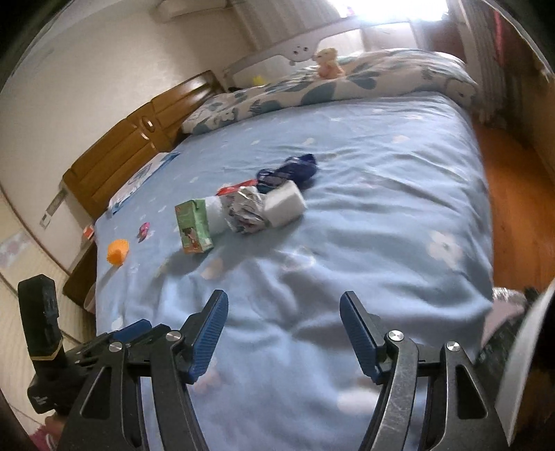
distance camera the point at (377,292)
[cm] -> 15.4 centimetres
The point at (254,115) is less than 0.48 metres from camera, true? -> no
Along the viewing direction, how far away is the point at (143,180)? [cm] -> 115.6 centimetres
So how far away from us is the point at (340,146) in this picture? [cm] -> 40.7 centimetres
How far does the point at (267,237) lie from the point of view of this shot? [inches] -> 10.7 inches
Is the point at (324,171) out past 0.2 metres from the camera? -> yes
